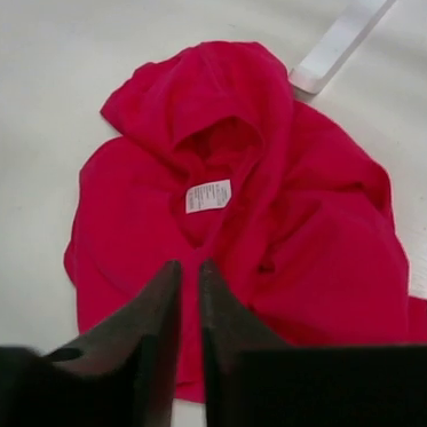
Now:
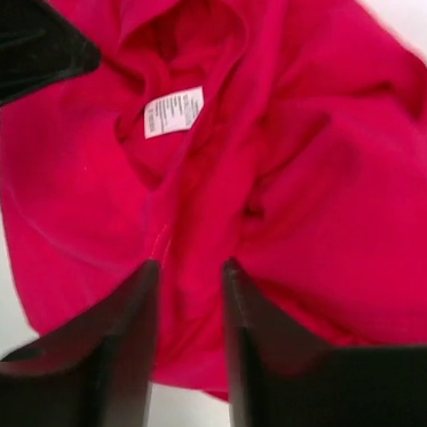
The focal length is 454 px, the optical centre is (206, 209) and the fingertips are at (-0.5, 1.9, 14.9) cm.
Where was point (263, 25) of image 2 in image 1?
[275, 141]
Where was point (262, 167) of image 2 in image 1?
[273, 237]
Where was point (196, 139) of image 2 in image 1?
[228, 214]
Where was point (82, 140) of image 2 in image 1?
[145, 211]
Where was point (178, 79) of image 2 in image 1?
[211, 173]
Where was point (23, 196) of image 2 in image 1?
[94, 247]
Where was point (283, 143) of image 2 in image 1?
[287, 221]
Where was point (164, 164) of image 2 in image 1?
[202, 231]
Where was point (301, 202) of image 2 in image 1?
[301, 261]
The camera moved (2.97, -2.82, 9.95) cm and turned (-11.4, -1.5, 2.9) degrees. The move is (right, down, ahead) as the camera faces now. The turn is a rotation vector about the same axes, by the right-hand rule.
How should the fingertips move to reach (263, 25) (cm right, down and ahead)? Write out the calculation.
Same point in image 1: (275, 141)
Lens distortion: small
Corrected for the turn = (275, 141) rotated by (11.4, 1.5, -2.9) degrees = (285, 40)
Disparity in x = 285 − 263 = 22 px
Pixels from centre = 285 − 206 = 79 px
Depth = (focal length × move right − pixels from centre × move ahead) / disparity = (454 × 2.97 − 79 × 9.95) / 22 = (1348.38 − 786.05) / 22 = 562.33 / 22 = 25.6 cm
Right of the camera = (x − centre x) × depth / focal length = (263 − 206) × 25.6 / 454 = 3.2 cm
Down from the camera = (y − centre y) × depth / focal length = (25 − 209) × 25.6 / 454 = -10.4 cm
Offset = (right, down, depth) − fingertips = (3.2, -10.4, 25.6) − (-0.5, 1.9, 14.9) = (3.7, -12.3, 10.7) cm
Between the fingers? no
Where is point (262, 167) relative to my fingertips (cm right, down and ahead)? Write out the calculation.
Same point in image 1: (273, 237)
Lens distortion: small
Corrected for the turn = (273, 237) rotated by (11.4, 1.5, -2.9) degrees = (285, 142)
Disparity in y = 142 − 167 = -25 px
Pixels from centre = 142 − 209 = -67 px
Depth = (focal length × move down − pixels from centre × move ahead) / disparity = (454 × (-2.82) − (-67) × 9.95) / (-25) = (-1280.28 − (-666.65)) / (-25) = -613.63 / (-25) = 24.5 cm
Right of the camera = (x − centre x) × depth / focal length = (262 − 206) × 24.5 / 454 = 3.0 cm
Down from the camera = (y − centre y) × depth / focal length = (167 − 209) × 24.5 / 454 = -2.3 cm
Offset = (right, down, depth) − fingertips = (3.0, -2.3, 24.5) − (-0.5, 1.9, 14.9) = (3.5, -4.2, 9.6) cm
Between the fingers? no
